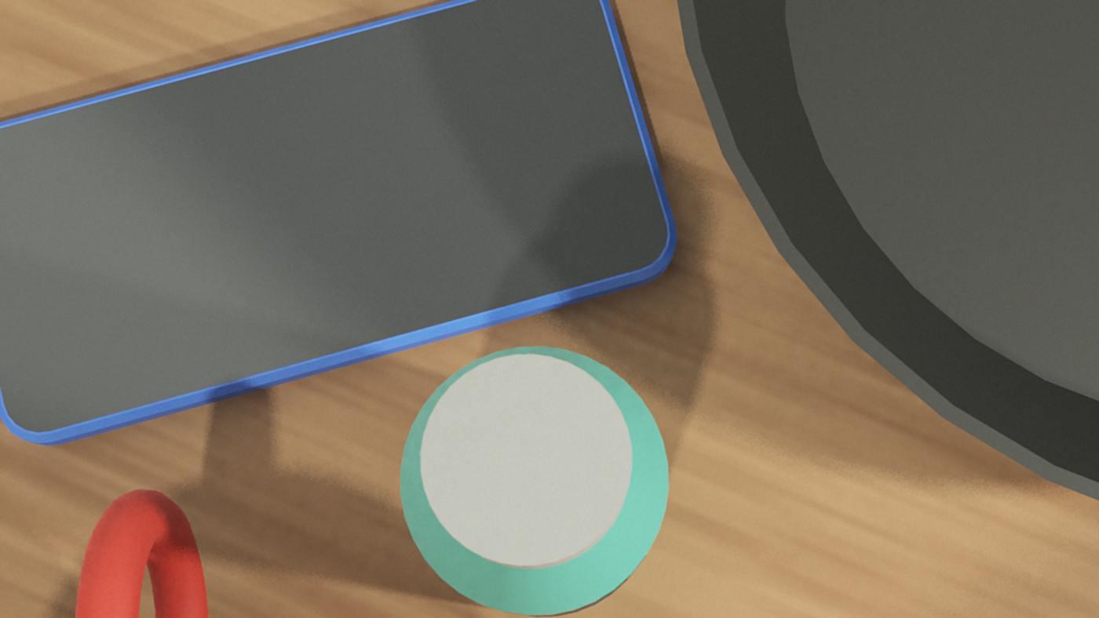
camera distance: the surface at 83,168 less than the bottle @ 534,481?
Nope.
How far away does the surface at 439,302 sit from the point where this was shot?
Estimated at 32.8 cm.
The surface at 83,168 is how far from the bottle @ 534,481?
Around 15.6 cm.
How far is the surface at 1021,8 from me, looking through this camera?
Somewhere near 34.2 cm.
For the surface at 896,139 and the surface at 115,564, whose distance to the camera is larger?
The surface at 896,139 is further away.
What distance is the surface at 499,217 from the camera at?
About 33.1 cm from the camera.
